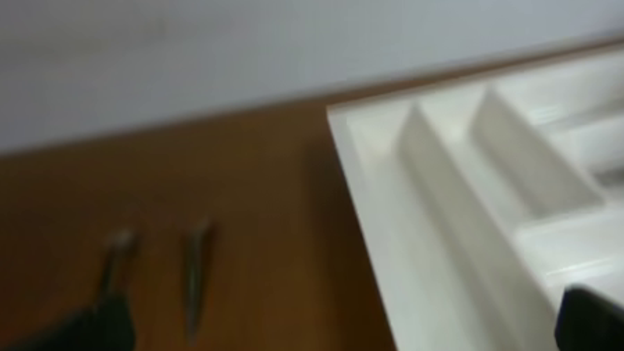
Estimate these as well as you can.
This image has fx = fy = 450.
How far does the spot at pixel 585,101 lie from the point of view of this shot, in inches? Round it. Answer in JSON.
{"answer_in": 18}
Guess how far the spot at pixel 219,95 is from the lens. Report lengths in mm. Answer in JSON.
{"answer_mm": 637}
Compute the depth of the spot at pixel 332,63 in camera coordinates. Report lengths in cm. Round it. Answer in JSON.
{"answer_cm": 62}
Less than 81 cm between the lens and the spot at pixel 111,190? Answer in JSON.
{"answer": true}
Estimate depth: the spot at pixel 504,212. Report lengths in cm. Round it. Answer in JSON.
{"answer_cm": 37}
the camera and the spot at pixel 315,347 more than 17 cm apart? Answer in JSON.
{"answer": true}
